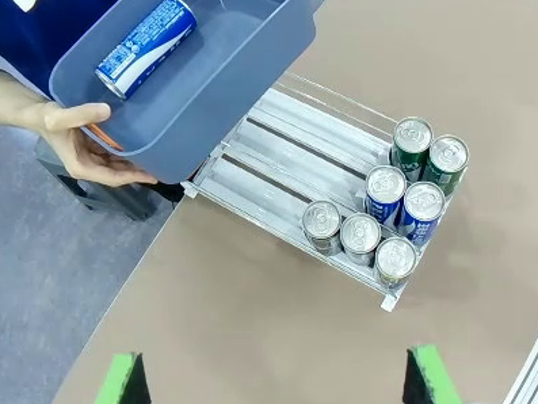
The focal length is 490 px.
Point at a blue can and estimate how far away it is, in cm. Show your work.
Location: (385, 183)
Opposite edges: (366, 189), (401, 199)
Span in pixels = sqrt((401 - 366)^2 + (199 - 189)^2) = 36 px
Physical span: about 4.6 cm
Distance = focal length * physical span / span in pixels = 490 * 4.6 / 36 = 62.6 cm
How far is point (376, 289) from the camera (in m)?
0.699
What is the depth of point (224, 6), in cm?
61.5
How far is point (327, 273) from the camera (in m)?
0.721
